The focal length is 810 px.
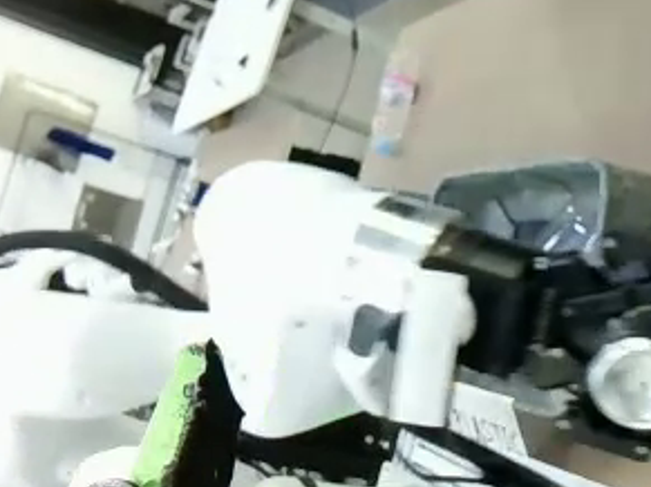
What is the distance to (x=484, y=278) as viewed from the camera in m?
0.422

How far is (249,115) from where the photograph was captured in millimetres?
2626

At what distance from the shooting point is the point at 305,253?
49.8cm

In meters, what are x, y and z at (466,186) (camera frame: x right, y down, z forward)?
(0.151, -0.061, 0.869)

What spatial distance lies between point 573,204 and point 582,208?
11 mm

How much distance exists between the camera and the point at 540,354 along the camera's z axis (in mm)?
429

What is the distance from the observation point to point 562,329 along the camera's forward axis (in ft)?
1.384

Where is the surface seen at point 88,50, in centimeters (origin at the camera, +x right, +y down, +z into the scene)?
(-173.4, -135.3, 563.3)

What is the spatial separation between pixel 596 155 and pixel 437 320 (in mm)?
468

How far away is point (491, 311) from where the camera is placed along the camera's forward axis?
42.3 cm

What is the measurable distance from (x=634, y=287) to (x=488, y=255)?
8.0cm

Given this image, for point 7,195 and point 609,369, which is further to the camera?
point 7,195

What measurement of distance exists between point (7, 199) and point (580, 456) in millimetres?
5236

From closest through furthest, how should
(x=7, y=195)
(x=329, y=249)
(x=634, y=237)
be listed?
(x=634, y=237) → (x=329, y=249) → (x=7, y=195)

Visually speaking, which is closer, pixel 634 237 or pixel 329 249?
pixel 634 237

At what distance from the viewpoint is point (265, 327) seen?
519 millimetres

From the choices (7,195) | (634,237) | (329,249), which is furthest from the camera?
(7,195)

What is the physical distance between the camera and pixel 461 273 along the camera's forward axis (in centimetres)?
42.6

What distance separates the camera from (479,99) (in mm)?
1063

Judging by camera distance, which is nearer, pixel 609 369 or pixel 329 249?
pixel 609 369

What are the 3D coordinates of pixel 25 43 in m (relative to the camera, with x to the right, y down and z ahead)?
(-2.161, -1.365, 5.448)

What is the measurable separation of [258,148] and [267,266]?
199.3cm

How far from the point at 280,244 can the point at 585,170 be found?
312mm
